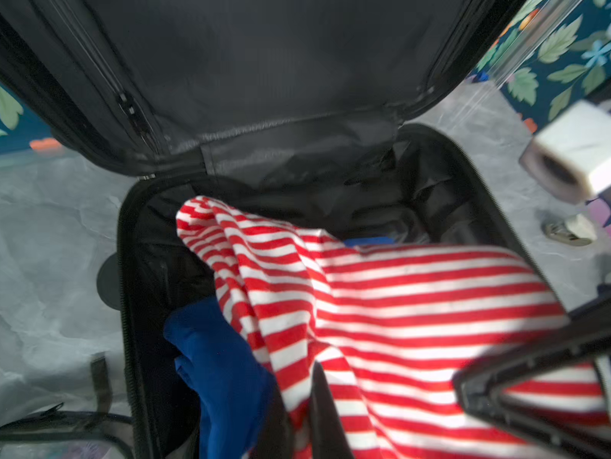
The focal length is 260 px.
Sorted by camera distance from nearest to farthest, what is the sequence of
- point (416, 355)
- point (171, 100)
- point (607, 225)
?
point (416, 355)
point (171, 100)
point (607, 225)

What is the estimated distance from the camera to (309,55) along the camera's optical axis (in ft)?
0.73

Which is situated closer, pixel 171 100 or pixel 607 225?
pixel 171 100

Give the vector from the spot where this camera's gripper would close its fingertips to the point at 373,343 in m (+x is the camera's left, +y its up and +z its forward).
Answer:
(-0.032, 0.003, 0.024)

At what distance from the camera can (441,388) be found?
0.347ft

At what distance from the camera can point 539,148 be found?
0.11 m

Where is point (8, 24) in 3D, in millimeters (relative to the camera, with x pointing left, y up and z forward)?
(160, 103, 139)

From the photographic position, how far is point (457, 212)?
1.004 feet

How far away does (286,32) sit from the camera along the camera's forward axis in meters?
0.20

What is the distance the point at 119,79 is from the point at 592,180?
0.27 metres

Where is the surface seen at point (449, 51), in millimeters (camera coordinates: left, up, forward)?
(-149, 172, 265)

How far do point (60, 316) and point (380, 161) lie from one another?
400mm

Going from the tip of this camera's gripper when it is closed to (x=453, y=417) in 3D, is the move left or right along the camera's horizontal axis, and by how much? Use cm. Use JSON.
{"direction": "right", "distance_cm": 6.0}

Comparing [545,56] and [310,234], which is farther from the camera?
[545,56]

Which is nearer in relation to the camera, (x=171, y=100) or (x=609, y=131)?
(x=609, y=131)

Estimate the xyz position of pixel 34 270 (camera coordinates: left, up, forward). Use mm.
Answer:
(297, -42, 281)

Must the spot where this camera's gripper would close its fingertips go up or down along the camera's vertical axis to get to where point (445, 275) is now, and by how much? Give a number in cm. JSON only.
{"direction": "up", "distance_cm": 3.1}

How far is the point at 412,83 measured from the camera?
11.40 inches

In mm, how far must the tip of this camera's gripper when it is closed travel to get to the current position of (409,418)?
51

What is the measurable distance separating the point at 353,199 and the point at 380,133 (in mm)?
89

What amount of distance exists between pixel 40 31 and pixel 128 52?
0.141ft

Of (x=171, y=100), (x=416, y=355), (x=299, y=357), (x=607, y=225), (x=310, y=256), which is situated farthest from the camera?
(x=607, y=225)

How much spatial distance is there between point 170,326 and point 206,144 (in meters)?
0.16

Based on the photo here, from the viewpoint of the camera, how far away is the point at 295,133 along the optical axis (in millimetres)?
277

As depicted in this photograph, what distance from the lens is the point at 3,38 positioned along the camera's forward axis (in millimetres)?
141

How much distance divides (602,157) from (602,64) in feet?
1.94

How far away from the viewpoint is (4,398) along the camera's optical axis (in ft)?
0.78
